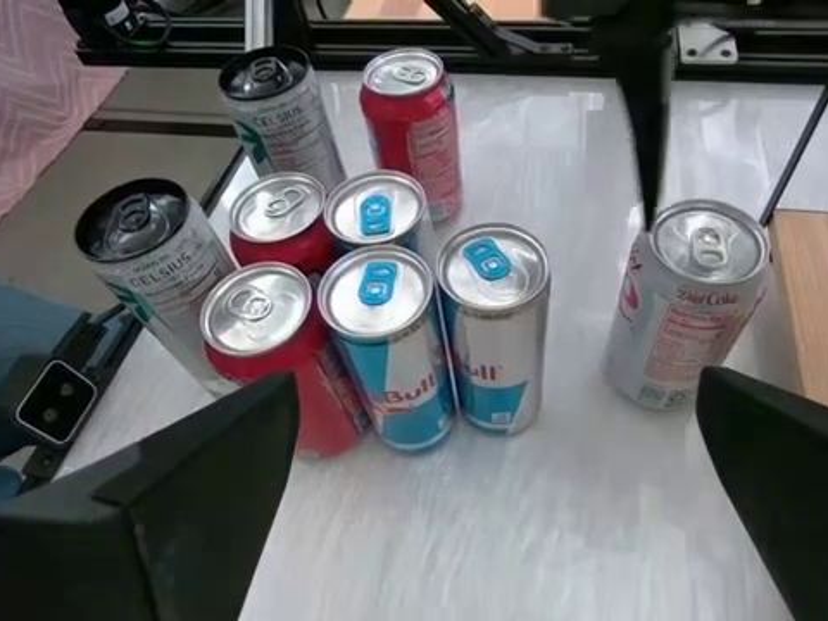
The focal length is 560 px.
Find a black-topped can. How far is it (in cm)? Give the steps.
Pixel: (268, 80)
Endpoints: (240, 137), (323, 109)
Apparent size = sqrt((323 - 240)^2 + (137 - 109)^2) = 88 px
Physical size ≈ 5.2 cm
Depth = focal length * physical size / apparent size = 560 * 5.2 / 88 = 33.1 cm
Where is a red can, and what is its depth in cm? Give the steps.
Pixel: (406, 97)
Endpoints: (371, 141), (458, 130)
Apparent size = sqrt((458 - 371)^2 + (141 - 130)^2) = 88 px
Physical size ≈ 6.0 cm
Depth = focal length * physical size / apparent size = 560 * 6.0 / 88 = 38.2 cm
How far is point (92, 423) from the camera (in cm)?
37.8
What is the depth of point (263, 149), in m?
0.33
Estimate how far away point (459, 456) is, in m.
0.34
